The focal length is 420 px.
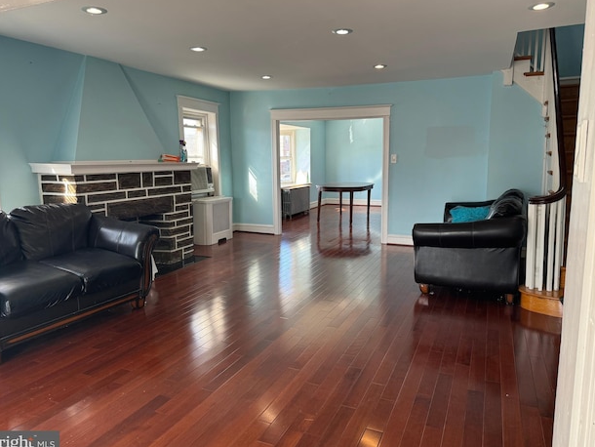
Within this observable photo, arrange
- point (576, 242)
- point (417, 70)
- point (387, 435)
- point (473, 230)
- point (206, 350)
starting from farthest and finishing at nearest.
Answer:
point (417, 70), point (473, 230), point (206, 350), point (387, 435), point (576, 242)

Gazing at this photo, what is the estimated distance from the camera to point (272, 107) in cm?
679

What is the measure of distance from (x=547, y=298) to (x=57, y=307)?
3740mm

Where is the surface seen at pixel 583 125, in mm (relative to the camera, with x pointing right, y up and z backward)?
(525, 180, -779)

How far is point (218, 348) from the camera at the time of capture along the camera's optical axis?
9.53 ft

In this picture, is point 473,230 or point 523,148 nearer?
point 473,230

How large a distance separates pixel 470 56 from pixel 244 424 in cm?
422

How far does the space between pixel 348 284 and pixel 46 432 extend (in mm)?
2913

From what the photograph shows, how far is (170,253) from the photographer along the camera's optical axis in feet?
17.3

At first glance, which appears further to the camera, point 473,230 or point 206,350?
point 473,230

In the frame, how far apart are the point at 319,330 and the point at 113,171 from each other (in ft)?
9.15

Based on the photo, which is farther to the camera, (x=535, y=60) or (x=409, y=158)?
(x=409, y=158)

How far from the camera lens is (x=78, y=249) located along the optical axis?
374cm

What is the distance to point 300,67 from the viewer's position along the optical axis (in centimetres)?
498

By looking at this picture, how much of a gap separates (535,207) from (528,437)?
2.12m

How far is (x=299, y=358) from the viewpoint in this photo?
2758 mm

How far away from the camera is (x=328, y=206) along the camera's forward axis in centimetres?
1078

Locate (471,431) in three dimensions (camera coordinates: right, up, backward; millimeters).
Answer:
(826, -988, -2018)

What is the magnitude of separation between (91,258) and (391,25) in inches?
122

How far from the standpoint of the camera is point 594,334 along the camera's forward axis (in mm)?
686

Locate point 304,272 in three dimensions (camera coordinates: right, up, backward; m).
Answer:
(0.08, -0.56, -4.79)

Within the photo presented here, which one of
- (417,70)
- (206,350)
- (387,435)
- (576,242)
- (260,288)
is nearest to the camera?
(576,242)

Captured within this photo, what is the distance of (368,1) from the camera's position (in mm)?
2904
